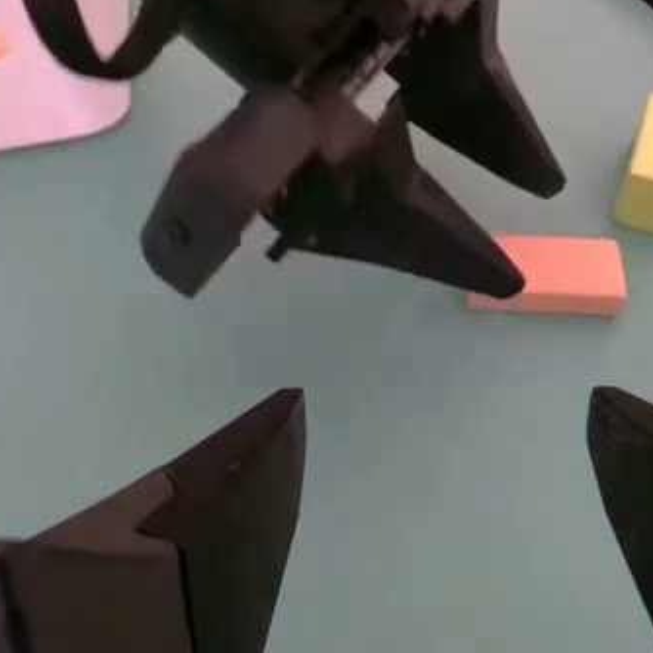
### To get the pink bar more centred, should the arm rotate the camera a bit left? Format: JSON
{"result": "no"}

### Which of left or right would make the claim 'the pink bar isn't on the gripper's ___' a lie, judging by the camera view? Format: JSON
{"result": "right"}

